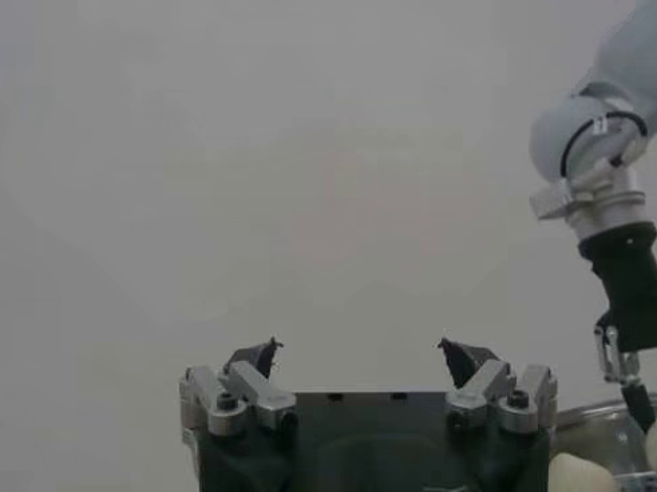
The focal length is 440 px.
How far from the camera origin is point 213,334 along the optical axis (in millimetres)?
675

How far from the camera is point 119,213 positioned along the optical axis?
2.220 ft

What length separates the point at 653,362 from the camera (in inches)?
28.57

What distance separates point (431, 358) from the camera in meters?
0.705

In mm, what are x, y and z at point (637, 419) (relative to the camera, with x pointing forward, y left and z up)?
(388, -279, -156)

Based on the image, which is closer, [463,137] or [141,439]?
[141,439]

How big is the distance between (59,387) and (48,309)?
0.375 feet

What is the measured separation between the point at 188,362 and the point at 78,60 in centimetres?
49.7

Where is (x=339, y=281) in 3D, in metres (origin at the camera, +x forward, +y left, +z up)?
(0.708, -0.018, -0.057)

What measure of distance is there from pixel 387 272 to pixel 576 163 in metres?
0.375

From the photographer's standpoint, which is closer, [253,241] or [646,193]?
[253,241]

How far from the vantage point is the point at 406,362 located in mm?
700

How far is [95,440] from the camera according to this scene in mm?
638

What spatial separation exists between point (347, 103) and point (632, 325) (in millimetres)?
524

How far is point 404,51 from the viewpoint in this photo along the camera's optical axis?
2.465 ft

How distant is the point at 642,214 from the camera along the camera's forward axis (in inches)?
15.22

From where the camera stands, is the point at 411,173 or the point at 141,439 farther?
the point at 411,173

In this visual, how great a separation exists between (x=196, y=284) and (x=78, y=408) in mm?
243

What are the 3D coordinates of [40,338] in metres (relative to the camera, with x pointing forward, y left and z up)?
(0.648, 0.422, -0.136)

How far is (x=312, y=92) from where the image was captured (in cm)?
72.9

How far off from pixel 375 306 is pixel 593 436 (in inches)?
13.42
